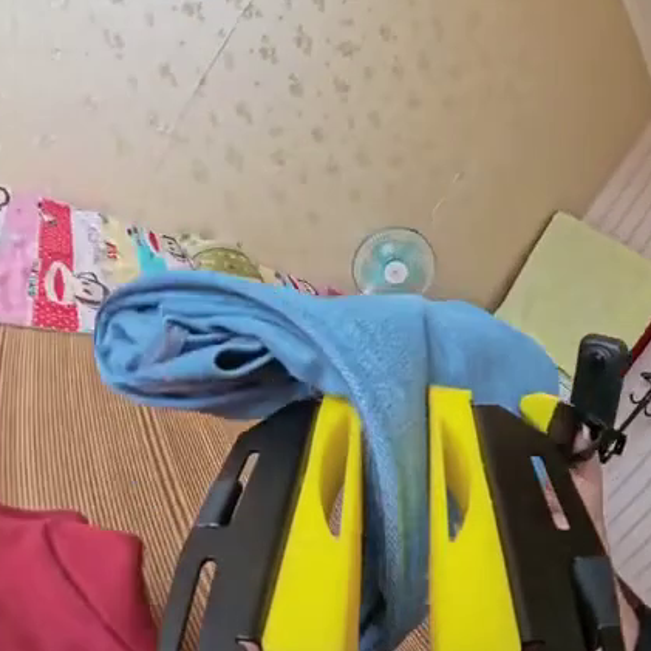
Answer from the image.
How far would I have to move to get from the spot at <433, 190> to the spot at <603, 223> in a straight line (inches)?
Best guess: 60in.

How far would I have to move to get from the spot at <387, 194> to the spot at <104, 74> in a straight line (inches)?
Best guess: 52in.

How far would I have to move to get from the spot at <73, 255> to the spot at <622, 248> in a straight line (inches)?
Best guess: 109in.

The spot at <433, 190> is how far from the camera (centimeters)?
Roughly 216cm.

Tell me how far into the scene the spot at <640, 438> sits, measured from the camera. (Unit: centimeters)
About 220cm from the camera.

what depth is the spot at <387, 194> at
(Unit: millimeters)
Estimated at 2048mm.

